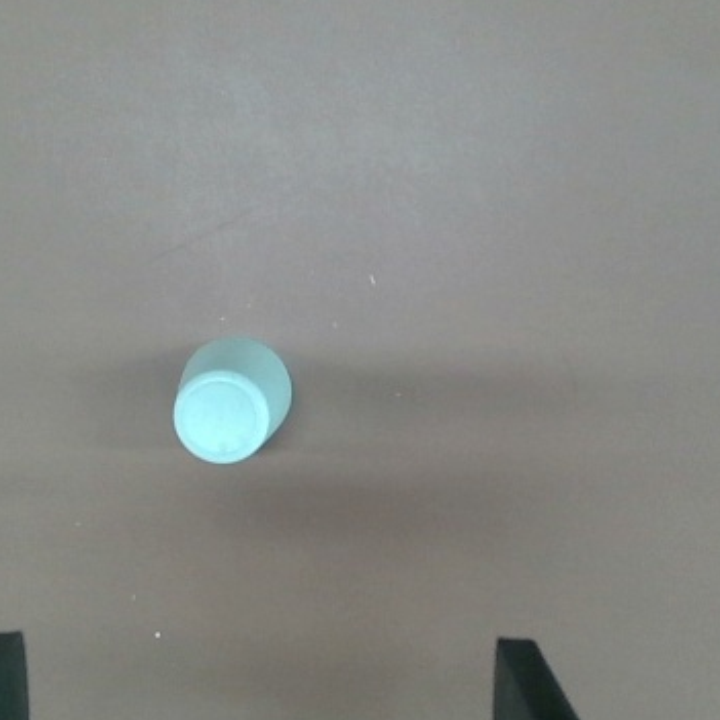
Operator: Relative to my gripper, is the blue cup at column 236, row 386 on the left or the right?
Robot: I'd say left.
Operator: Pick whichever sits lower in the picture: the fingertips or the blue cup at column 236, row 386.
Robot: The fingertips are lower in the picture.
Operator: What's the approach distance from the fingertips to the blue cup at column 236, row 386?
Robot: About 30.3 cm.
